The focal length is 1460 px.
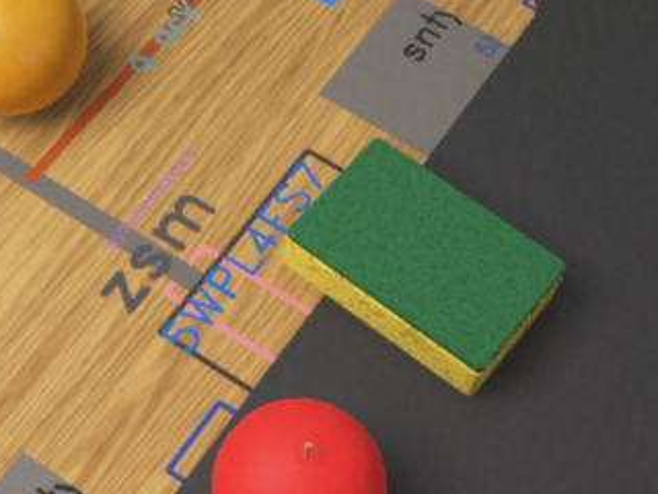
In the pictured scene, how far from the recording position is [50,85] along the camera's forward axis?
0.703 m

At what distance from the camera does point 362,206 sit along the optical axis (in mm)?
696

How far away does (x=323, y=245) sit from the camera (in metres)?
0.682

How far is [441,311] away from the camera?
671 millimetres

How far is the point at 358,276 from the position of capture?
0.676m

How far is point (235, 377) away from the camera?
2.220ft

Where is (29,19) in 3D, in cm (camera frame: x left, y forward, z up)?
(14.2, 68.5, 10.8)

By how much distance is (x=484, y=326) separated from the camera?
669mm

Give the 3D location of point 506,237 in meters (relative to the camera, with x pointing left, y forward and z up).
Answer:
(-0.084, 0.695, 0.004)

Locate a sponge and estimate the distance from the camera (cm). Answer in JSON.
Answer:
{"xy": [422, 264], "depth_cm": 68.3}

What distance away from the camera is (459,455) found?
26.35 inches
